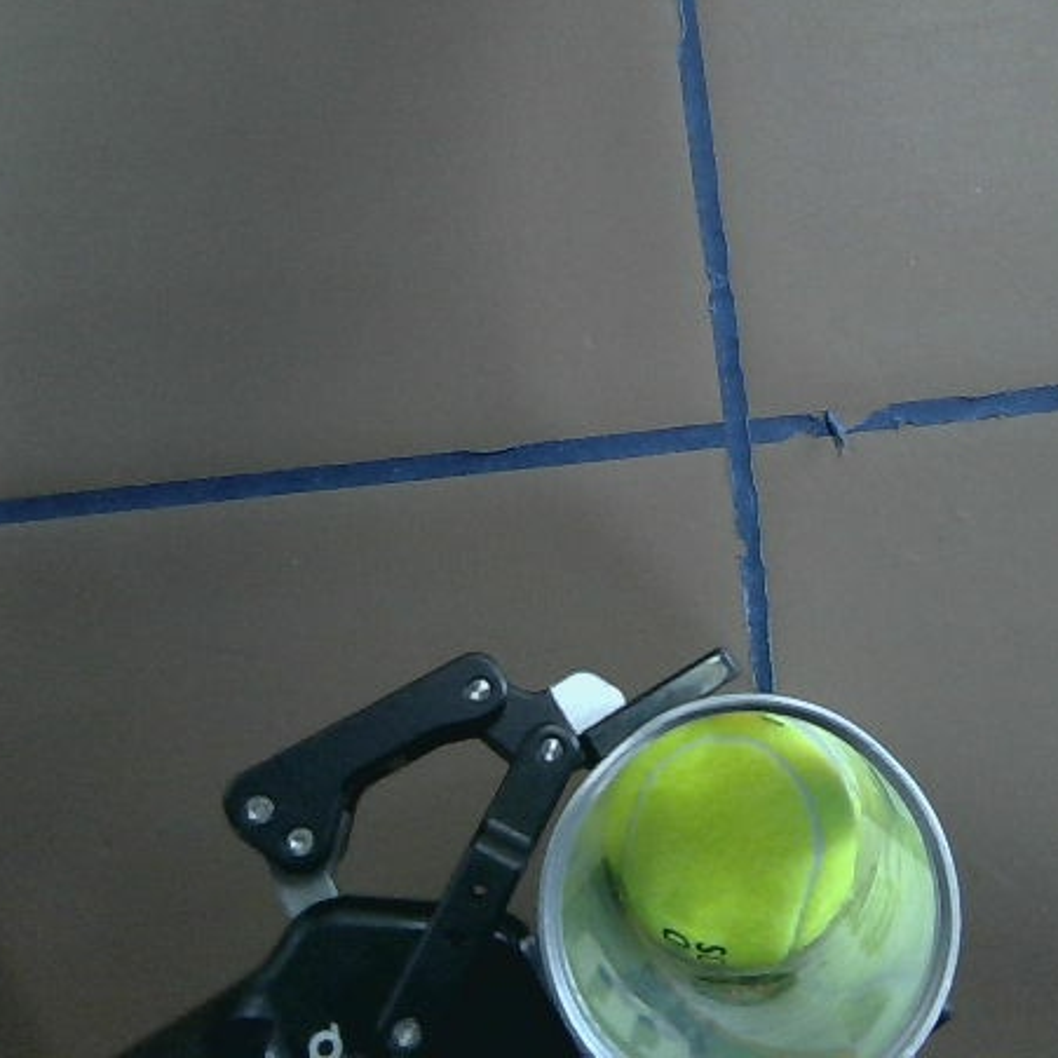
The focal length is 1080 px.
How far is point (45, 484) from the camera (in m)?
0.44
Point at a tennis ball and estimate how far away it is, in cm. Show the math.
Pixel: (728, 822)
Edges: (729, 714), (729, 972)
Size in pixels = 972 - 714 = 258 px
Actual size ≈ 5.2 cm
Distance from the camera = focal length * actual size / size in pixels = 1080 * 5.2 / 258 = 21.8 cm
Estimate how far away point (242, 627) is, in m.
0.43
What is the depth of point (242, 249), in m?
0.45
